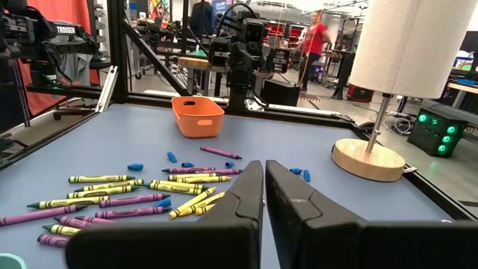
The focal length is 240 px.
[request] Please give the horizontal and the vertical move that line up the jaws with the purple-pink crayon @ column 137, row 212. (in meters) A rough figure will do.
[reply] left: 0.14 and down: 0.15
[request] How far does the camera sit from the pink crayon @ column 52, row 240 (meters)? A rough figure will do. Just the number.
[reply] 0.26
[request] How far does the pink crayon @ column 52, row 240 sit to either side of the jaws (meters)? A rough figure will do.
[reply] left: 0.21
[request] How far in front of the tool tip does the purple-pink crayon @ column 137, row 212 sit along the gripper's axis, ignoring sideways offset (meters)? A rough figure will do. Just the number.
[reply] 0.16
[request] Relative to the claw's center line in the wrist camera, how far up or down is the pink crayon @ column 52, row 240 (meters)? A rough figure will do.
[reply] down: 0.14
